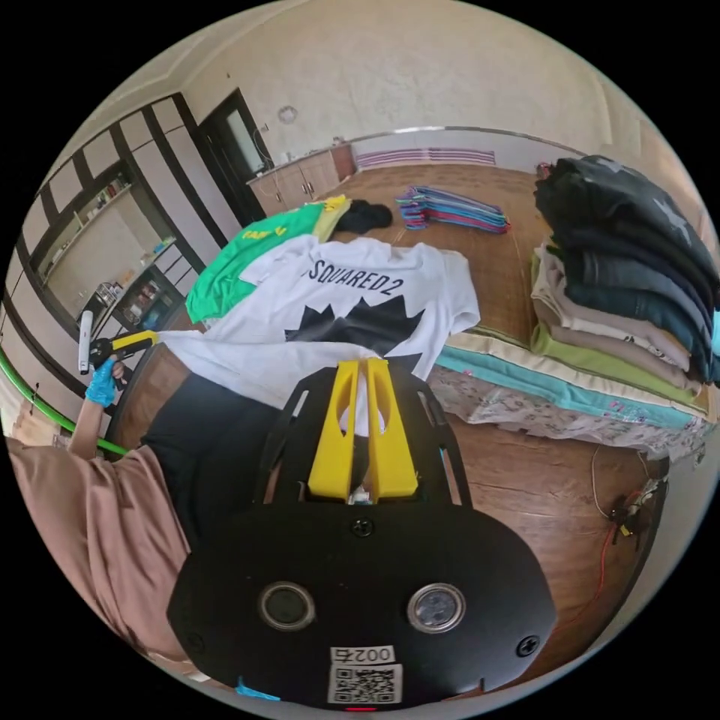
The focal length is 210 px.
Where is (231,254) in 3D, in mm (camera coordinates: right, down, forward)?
(-658, -540, 843)

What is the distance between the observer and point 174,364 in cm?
185.8

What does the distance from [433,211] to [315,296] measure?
0.59m

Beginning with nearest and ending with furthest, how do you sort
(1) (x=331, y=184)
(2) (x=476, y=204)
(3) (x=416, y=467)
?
1. (3) (x=416, y=467)
2. (2) (x=476, y=204)
3. (1) (x=331, y=184)

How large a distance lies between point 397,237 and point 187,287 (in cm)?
355.7

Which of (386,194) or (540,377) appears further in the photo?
(386,194)

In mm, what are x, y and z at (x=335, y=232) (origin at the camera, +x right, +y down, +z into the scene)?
(-120, -570, 814)

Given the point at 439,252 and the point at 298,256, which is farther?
the point at 298,256

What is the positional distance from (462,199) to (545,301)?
1.852ft

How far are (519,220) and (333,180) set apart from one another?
203.1 cm

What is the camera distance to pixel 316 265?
24.15 inches

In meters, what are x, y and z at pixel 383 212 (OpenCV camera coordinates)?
(0.084, -0.600, 0.710)

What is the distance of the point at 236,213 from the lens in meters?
2.77

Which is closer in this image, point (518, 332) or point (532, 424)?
point (518, 332)

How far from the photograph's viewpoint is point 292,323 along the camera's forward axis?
0.51m

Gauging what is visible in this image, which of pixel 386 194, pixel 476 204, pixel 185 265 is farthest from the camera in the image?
pixel 185 265

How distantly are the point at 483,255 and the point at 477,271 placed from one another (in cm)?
9.9

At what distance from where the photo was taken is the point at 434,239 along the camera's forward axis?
62.6 centimetres

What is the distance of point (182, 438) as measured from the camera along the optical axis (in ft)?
0.97

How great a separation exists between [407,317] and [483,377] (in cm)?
20.8

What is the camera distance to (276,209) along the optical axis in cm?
226.9

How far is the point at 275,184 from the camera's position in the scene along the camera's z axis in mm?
1901

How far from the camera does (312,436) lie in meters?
0.07
